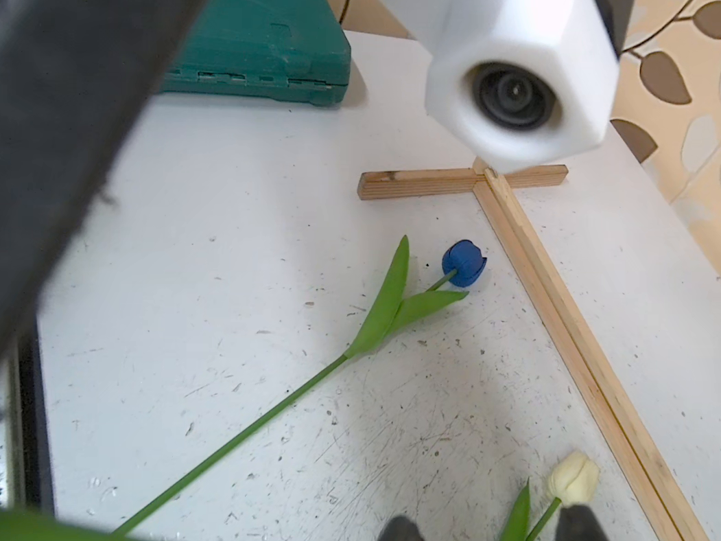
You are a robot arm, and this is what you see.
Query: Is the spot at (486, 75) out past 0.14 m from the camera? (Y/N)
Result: N.
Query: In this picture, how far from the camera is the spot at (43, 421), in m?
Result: Roughly 0.317 m.
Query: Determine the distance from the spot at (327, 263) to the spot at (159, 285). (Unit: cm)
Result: Roughly 11.9 cm.
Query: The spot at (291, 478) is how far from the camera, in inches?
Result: Roughly 12.5 in.
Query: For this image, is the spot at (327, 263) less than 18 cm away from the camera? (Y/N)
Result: N.
